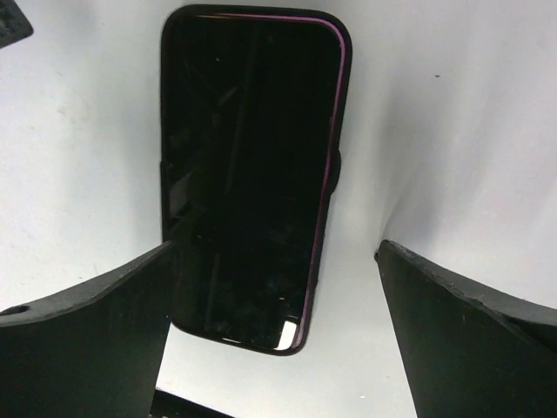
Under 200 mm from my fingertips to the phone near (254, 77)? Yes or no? Yes.
